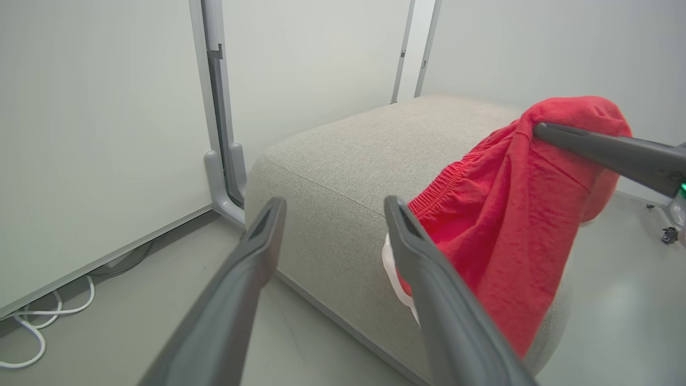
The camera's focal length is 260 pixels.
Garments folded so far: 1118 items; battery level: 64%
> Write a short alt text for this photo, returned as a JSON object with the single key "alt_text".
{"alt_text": "A gripper holds up a piece of fabric with an elastic edge beside an upholstered block in a room with pale panels."}
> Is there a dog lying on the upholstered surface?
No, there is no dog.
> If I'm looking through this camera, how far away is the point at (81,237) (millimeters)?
517
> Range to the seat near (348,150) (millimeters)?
481
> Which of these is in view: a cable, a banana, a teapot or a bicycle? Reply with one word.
Cable
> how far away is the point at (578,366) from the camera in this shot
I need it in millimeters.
509
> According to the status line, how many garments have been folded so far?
So far, 1118 items have been folded.
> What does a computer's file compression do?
It encodes data more compactly so that a file takes up less storage space.
